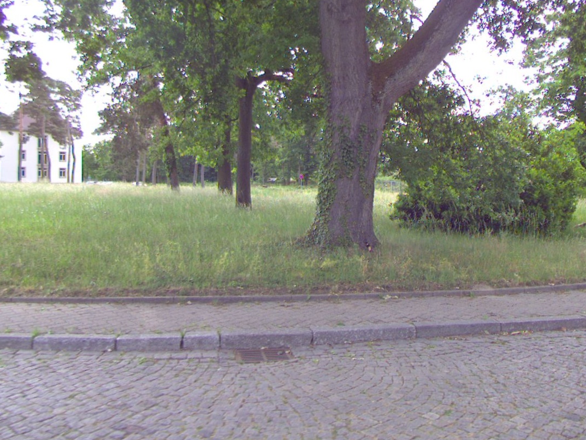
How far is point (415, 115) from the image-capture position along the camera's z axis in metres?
12.4

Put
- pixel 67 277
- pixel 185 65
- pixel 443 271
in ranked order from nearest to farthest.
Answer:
pixel 67 277 → pixel 443 271 → pixel 185 65

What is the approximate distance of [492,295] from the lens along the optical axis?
24.8ft

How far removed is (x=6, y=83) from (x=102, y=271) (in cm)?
273

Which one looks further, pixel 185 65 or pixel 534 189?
pixel 534 189

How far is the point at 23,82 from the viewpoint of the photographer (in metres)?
7.92

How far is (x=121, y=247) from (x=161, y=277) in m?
2.17

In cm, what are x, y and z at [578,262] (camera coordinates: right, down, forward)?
(495, 70, 942)

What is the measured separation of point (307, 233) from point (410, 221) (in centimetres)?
687

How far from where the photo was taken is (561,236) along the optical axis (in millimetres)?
14214

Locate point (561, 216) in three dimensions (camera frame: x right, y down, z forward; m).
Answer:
(8.16, -0.11, 16.41)

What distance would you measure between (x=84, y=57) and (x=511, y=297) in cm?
915

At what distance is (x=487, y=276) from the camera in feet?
26.9

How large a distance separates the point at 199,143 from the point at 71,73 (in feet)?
64.0

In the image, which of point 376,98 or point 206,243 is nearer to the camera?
point 376,98

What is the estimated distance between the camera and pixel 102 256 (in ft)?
29.6

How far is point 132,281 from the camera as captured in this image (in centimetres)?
727

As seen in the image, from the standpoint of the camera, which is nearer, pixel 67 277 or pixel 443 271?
pixel 67 277

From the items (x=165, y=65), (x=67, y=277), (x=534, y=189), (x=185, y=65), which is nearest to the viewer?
(x=67, y=277)

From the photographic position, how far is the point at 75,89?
20035 millimetres

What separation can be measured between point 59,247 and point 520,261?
8.30 m

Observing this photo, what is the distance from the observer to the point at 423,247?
34.3 feet

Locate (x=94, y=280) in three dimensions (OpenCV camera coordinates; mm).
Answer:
(-2685, 784, 7324)
